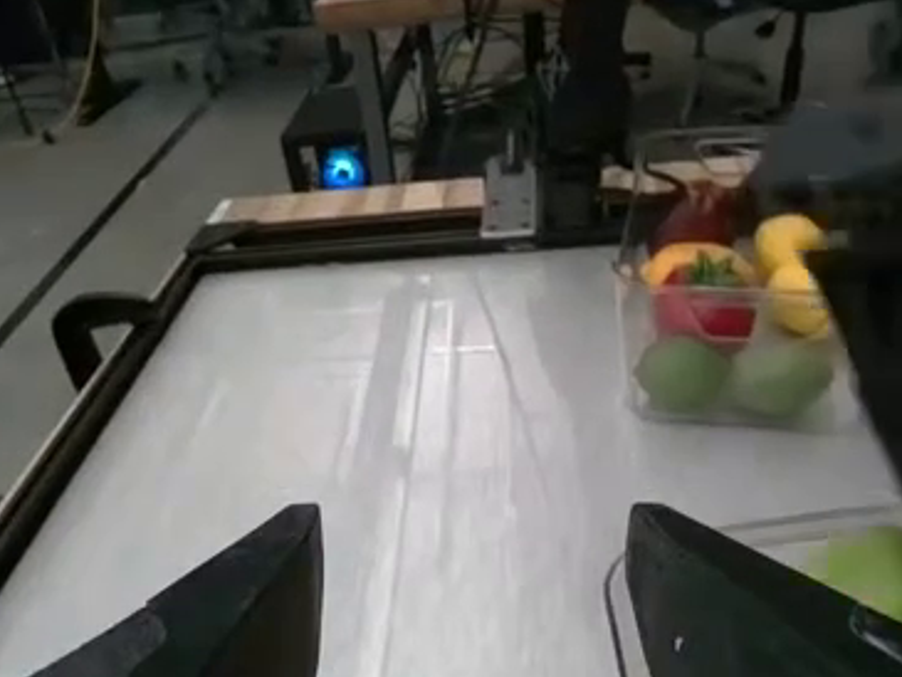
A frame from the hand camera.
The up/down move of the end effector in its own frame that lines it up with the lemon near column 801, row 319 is 5.3 cm down.
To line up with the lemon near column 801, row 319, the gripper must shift right.
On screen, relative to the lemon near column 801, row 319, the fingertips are lower.
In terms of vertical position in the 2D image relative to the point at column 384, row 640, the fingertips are further up.
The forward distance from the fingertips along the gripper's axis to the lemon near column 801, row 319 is 34.8 cm.
